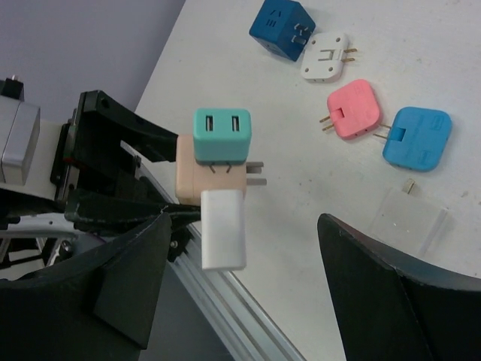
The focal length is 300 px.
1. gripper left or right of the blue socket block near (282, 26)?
left
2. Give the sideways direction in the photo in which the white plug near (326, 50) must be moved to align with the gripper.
left
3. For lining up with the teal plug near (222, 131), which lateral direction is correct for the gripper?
left
